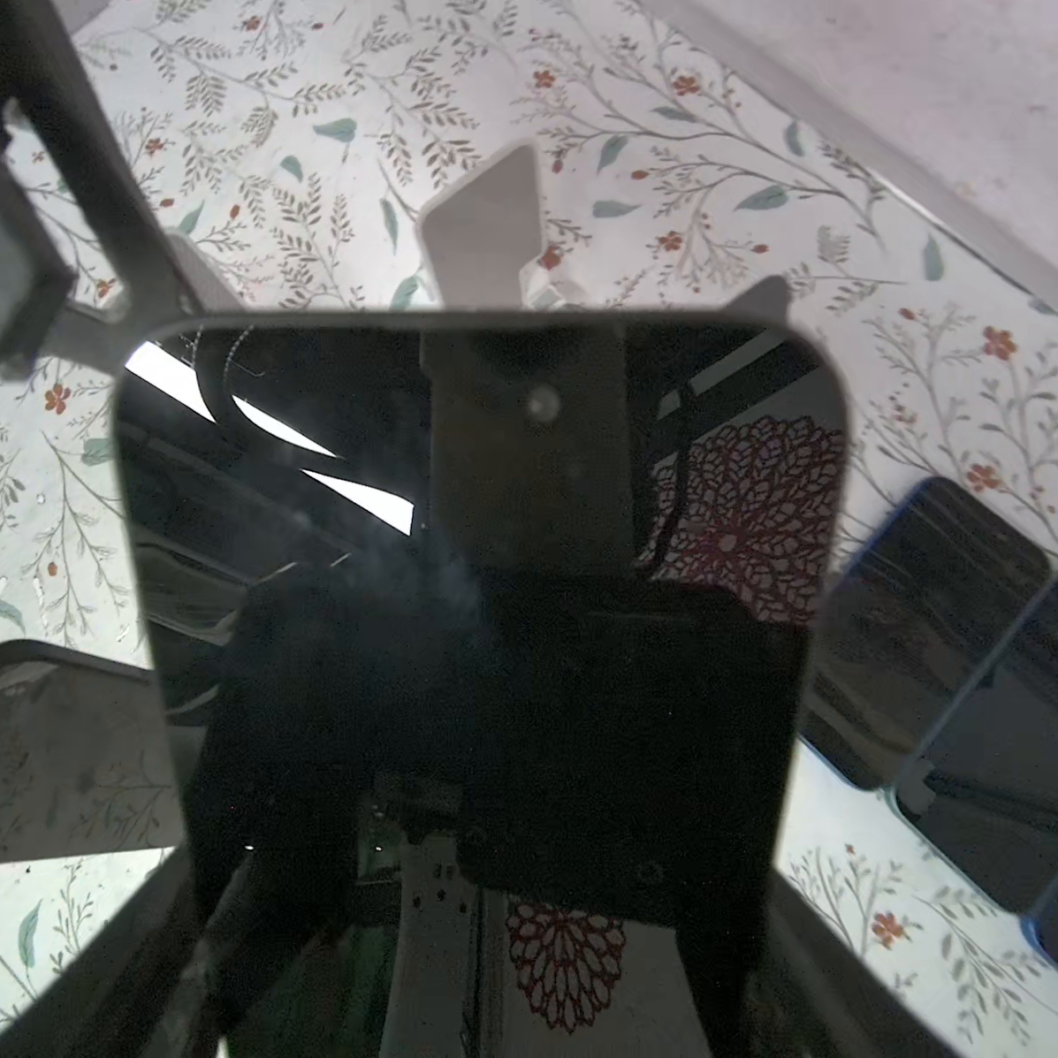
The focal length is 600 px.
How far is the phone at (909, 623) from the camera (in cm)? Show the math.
Physical size ≈ 14.6 cm
Endpoints: (813, 747), (995, 514)
Apparent size = √((995 - 813)² + (747 - 514)²) = 296 px
Depth = focal length · physical size / apparent size = 600 · 14.6 / 296 = 29.6 cm
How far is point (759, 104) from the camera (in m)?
0.38
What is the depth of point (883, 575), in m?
0.30
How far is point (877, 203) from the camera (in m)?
0.36
